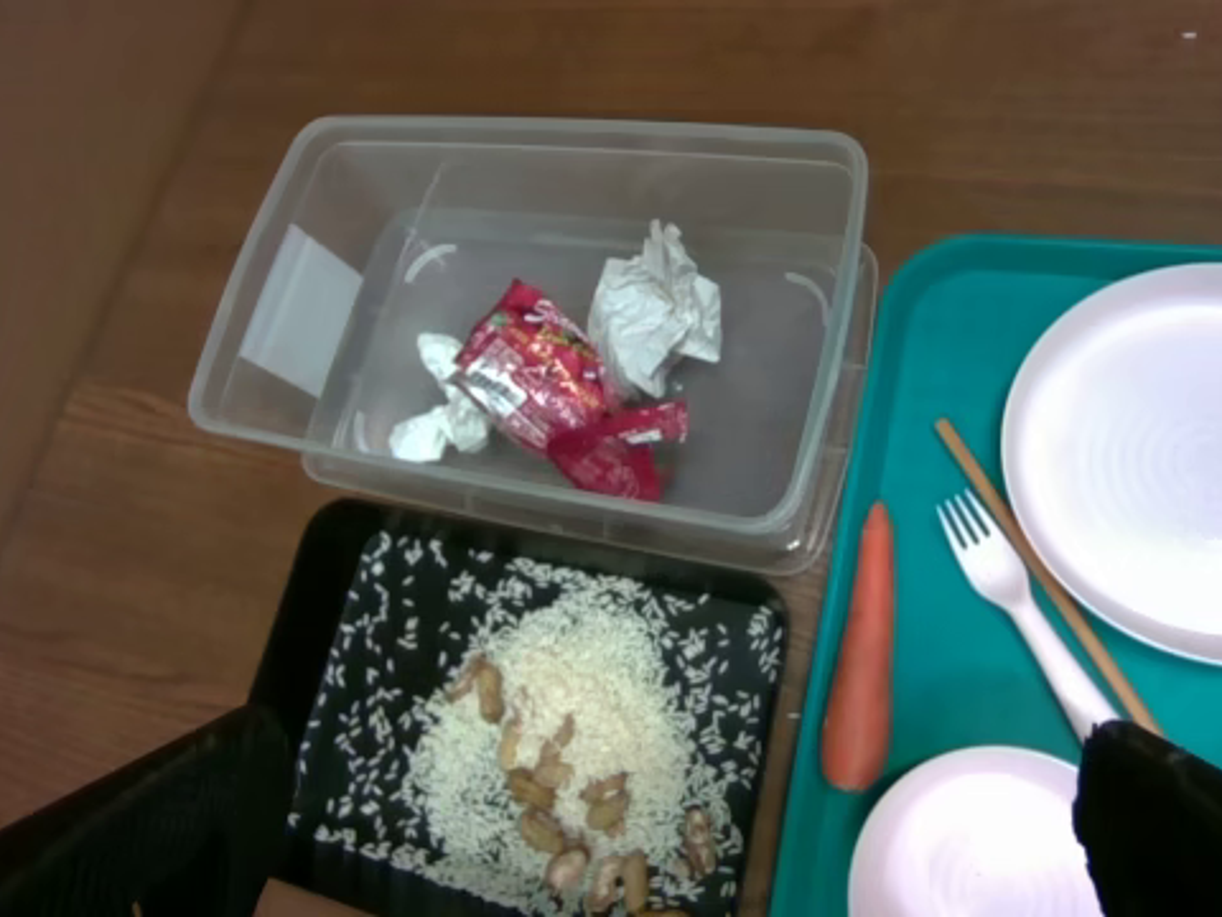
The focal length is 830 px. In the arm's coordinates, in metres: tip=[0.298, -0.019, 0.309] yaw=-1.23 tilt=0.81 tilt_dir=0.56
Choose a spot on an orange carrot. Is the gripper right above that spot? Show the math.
Orange carrot: at (856, 724)
Going straight down, the gripper lands at: (832, 749)
Offset right in the picture ≈ 0.011 m
Offset up in the picture ≈ 0.010 m
Picture right, in the arm's axes = (cos(yaw), sin(yaw)) = (cos(-1.23), sin(-1.23)) = (0.334, -0.942)
Picture up, in the arm's axes = (-sin(yaw), cos(yaw)) = (0.942, 0.334)
Move = offset right · picture right + offset up · picture up = 0.011 · (0.334, -0.942) + 0.010 · (0.942, 0.334) = (0.013, -0.007) m
New position = tip + move = (0.298, -0.019) + (0.013, -0.007) = (0.311, -0.026) m
Distance to move = √(0.013² + (-0.007)²) = 0.015 m
Lined up (within 0.02 m)? 0.015 < 0.02, so yes
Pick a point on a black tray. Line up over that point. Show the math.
Black tray: at (347, 877)
Going straight down, the gripper lands at: (832, 749)
Offset right in the picture ≈ -0.249 m
Offset up in the picture ≈ -0.065 m
Picture right, in the arm's axes = (cos(yaw), sin(yaw)) = (cos(-1.23), sin(-1.23)) = (0.334, -0.942)
Picture up, in the arm's axes = (-sin(yaw), cos(yaw)) = (0.942, 0.334)
Move = offset right · picture right + offset up · picture up = -0.249 · (0.334, -0.942) + (-0.065) · (0.942, 0.334) = (-0.144, 0.213) m
New position = tip + move = (0.298, -0.019) + (-0.144, 0.213) = (0.154, 0.194) m
Distance to move = √((-0.144)² + 0.213²) = 0.257 m
Already lined up (within 0.02 m)? 0.257 ≥ 0.02, so no
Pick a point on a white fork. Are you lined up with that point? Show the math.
White fork: at (986, 559)
Going straight down, the gripper lands at: (832, 749)
Offset right in the picture ≈ 0.073 m
Offset up in the picture ≈ 0.084 m
Picture right, in the arm's axes = (cos(yaw), sin(yaw)) = (cos(-1.23), sin(-1.23)) = (0.334, -0.942)
Picture up, in the arm's axes = (-sin(yaw), cos(yaw)) = (0.942, 0.334)
Move = offset right · picture right + offset up · picture up = 0.073 · (0.334, -0.942) + 0.084 · (0.942, 0.334) = (0.104, -0.041) m
New position = tip + move = (0.298, -0.019) + (0.104, -0.041) = (0.402, -0.060) m
Distance to move = √(0.104² + (-0.041)²) = 0.112 m
Lined up (within 0.02 m)? 0.112 ≥ 0.02, so no
